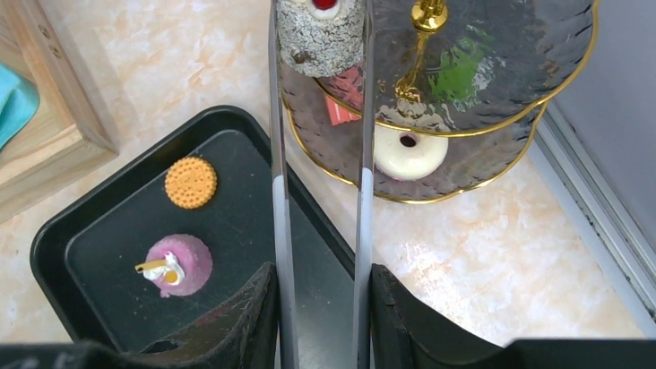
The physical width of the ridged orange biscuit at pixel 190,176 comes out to 4.8 centimeters.
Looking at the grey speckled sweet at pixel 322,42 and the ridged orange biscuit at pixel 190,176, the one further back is the ridged orange biscuit.
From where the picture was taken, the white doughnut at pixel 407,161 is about 33.1 centimeters away.
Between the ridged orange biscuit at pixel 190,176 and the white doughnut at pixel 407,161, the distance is 19.8 centimeters.
